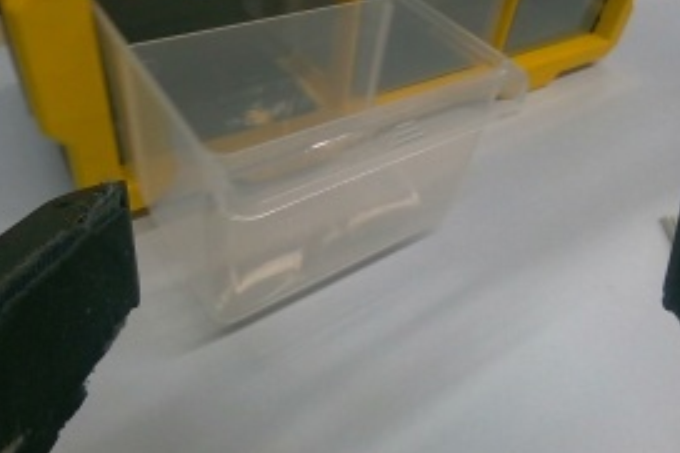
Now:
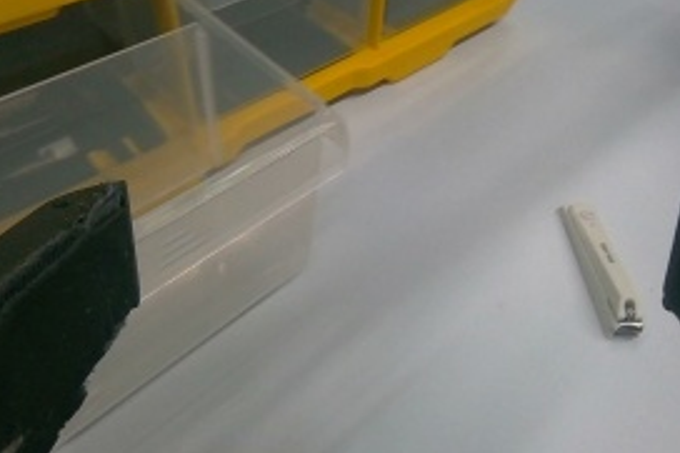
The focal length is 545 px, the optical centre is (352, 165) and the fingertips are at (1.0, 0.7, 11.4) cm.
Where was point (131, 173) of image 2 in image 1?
[280, 131]
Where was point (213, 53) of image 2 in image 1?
[393, 27]
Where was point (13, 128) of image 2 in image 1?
[227, 64]
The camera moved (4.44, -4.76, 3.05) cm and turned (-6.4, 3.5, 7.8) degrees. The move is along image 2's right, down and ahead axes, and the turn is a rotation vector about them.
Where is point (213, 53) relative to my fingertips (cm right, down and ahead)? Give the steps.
In image 1: (393, 27)
Lens distortion: small
Without the rotation = (393, 27) rotated by (6.4, -3.5, -7.8) degrees = (337, -42)
Shift in x = 337 - 213 = 124 px
Pixels from centre = 337 - 352 = -15 px
Depth = (focal length * move right - pixels from centre * move ahead) / shift = (545 * 4.44 - (-15) * 3.05) / 124 = (2419.8 - (-45.75)) / 124 = 2465.55 / 124 = 19.9 cm
Right of the camera = (x - centre x) * depth / focal length = (213 - 352) * 19.9 / 545 = -5.1 cm
Down from the camera = (y - centre y) * depth / focal length = (53 - 165) * 19.9 / 545 = -4.1 cm
Offset = (right, down, depth) - fingertips = (-5.1, -4.1, 19.9) - (1.0, 0.7, 11.4) = (-6.1, -4.8, 8.5) cm
Between the fingers? no
